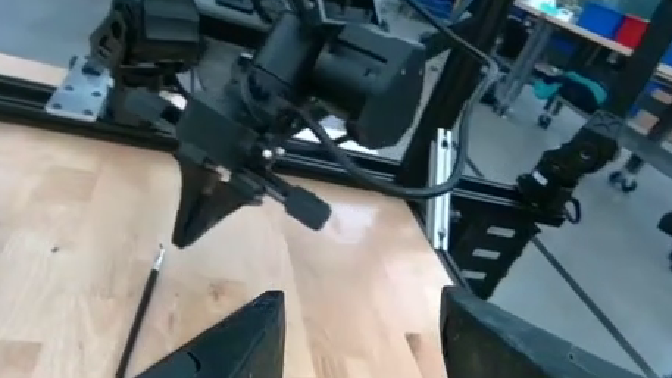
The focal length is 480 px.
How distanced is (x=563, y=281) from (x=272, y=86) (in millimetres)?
2383

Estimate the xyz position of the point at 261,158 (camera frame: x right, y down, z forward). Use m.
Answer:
(-0.054, -0.022, 0.342)

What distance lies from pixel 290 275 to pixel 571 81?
4157 millimetres

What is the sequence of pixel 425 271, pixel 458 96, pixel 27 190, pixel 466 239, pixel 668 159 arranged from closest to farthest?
pixel 27 190, pixel 425 271, pixel 458 96, pixel 466 239, pixel 668 159

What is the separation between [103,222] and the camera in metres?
0.405

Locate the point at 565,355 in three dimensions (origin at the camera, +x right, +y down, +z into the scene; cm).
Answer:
(3.5, 2.5, 7.2)

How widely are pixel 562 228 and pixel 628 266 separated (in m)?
0.406

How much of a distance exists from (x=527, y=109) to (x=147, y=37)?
4.462 meters

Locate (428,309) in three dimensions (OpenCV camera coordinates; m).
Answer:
(0.089, 0.117, 0.460)

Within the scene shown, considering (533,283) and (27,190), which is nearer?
(27,190)

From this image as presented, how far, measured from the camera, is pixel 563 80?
401.6 centimetres

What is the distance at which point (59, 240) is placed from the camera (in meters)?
0.369

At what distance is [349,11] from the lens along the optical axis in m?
0.348

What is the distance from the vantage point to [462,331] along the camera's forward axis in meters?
0.092

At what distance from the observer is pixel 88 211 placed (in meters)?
0.409

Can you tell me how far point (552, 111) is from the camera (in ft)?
14.095

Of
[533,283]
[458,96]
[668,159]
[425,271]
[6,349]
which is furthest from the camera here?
[668,159]

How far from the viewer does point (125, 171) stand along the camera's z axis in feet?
1.575

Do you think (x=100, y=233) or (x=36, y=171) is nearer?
(x=100, y=233)

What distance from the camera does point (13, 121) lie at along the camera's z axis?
0.481 m

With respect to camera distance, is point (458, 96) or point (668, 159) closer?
point (458, 96)

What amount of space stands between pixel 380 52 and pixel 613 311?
2434mm

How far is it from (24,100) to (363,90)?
0.391 meters
